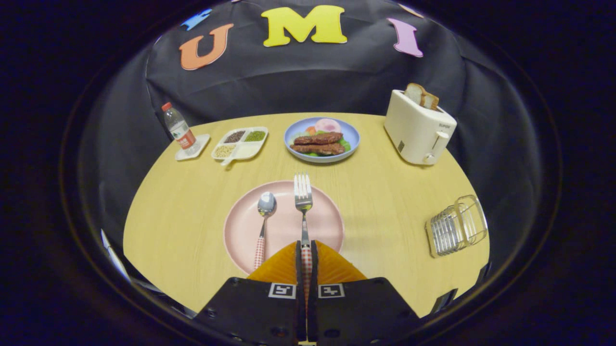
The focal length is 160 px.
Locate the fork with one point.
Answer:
[303,196]

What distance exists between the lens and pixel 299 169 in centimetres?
36.0

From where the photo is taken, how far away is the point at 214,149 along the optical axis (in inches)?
15.52

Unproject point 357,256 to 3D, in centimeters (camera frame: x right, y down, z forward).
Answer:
(7.5, 15.4, 21.7)

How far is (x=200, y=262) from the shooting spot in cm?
19.0

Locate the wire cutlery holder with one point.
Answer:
(457, 225)

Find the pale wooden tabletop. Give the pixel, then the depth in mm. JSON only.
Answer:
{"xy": [385, 202], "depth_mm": 288}

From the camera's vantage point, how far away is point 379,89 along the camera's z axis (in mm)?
544

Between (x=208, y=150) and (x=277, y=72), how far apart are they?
45.1 centimetres

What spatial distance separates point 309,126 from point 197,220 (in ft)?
1.420

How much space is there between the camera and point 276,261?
0.099 metres

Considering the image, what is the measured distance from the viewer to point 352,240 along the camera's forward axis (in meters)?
0.238

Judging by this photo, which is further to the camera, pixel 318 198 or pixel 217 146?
pixel 217 146

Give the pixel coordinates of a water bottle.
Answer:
(179, 129)

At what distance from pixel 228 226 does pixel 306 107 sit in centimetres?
62.2

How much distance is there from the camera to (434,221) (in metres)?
0.210

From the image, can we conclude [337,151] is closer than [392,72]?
Yes

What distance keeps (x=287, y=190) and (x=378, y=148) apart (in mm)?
292

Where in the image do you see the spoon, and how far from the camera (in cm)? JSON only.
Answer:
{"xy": [266, 213], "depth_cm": 26.6}

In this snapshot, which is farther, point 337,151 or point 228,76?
point 228,76

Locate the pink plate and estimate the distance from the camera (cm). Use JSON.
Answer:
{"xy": [240, 230], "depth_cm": 23.8}

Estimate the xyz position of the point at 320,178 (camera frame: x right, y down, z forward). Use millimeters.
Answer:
(18, 6, 340)

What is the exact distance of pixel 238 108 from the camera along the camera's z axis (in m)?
0.611
